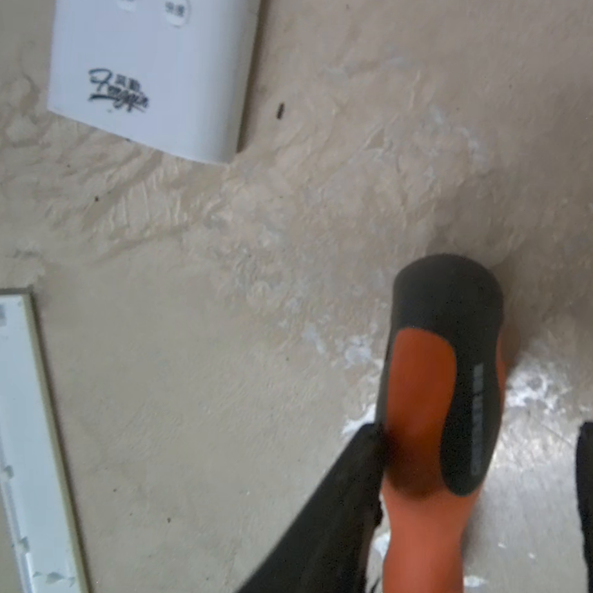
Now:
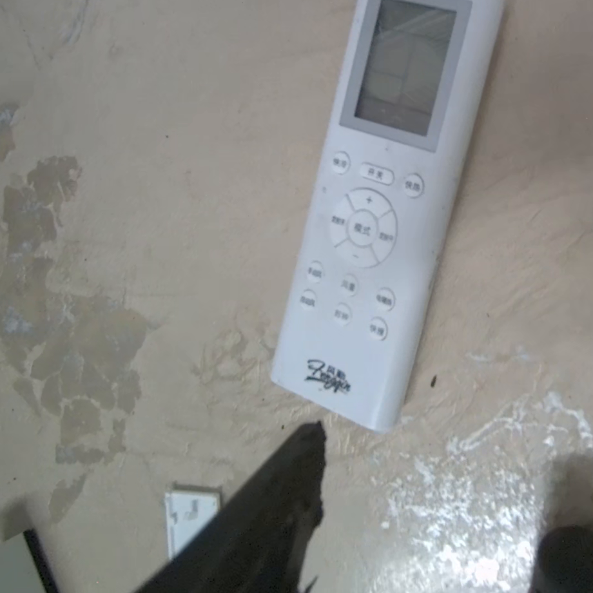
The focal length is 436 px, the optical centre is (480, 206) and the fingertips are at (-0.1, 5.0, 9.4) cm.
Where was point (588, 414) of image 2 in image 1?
[482, 130]
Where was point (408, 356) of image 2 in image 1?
[232, 56]
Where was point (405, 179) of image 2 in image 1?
out of view
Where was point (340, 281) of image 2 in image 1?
out of view
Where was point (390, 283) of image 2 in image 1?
out of view
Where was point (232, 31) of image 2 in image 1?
out of view
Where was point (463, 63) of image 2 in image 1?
out of view
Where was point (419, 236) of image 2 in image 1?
out of view
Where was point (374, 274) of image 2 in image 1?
out of view
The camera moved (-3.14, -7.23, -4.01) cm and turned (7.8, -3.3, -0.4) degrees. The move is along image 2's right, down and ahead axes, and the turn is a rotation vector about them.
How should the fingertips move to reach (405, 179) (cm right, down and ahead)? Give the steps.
Same point in image 1: out of view, so can't triangulate
Depth ≈ 15.5 cm
Right of the camera = (x - centre x) × depth / focal length = (405 - 480) × 15.5 / 436 = -2.7 cm
Down from the camera = (y - centre y) × depth / focal length = (179 - 206) × 15.5 / 436 = -1.0 cm
From the fingertips = (right, down, depth) - fingertips = (-2.7, -1.0, 15.5) - (-0.1, 5.0, 9.4) = (-2.6, -6.0, 6.1) cm
Would closing now pinch that exact spot? no
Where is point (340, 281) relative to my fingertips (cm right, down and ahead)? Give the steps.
Same point in image 1: out of view, so can't triangulate
Depth ≈ 16.2 cm
Right of the camera ≈ -5.2 cm
Down from the camera ≈ 2.6 cm
From the fingertips = (right, down, depth) - fingertips = (-5.2, 2.6, 16.2) - (-0.1, 5.0, 9.4) = (-5.1, -2.4, 6.8) cm
Would closing now pinch that exact spot? no
